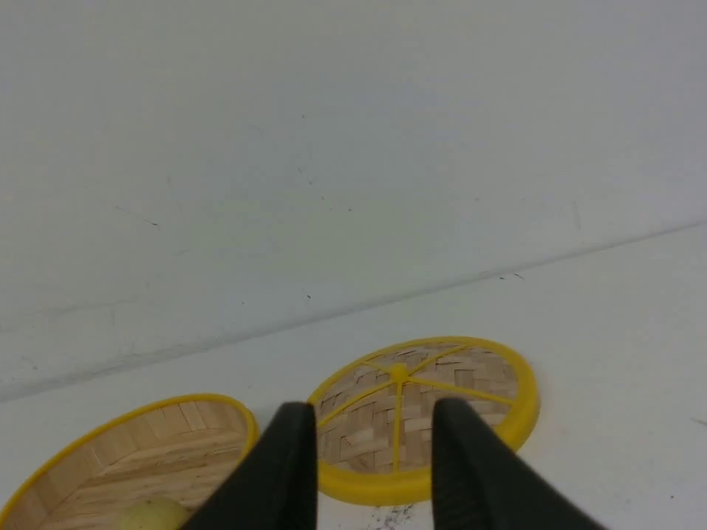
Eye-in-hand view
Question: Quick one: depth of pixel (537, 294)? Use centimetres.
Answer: The distance between the lens and pixel (537, 294) is 74.2 cm.

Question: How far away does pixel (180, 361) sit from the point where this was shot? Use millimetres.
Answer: In camera coordinates, pixel (180, 361) has a depth of 863 mm.

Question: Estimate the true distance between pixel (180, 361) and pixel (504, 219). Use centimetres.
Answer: Between pixel (180, 361) and pixel (504, 219), the distance is 44.8 cm.

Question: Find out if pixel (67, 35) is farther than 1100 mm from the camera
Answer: no

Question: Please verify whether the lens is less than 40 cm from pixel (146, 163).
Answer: no

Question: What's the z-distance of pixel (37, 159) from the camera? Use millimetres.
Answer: Pixel (37, 159) lies at roughly 776 mm from the camera.

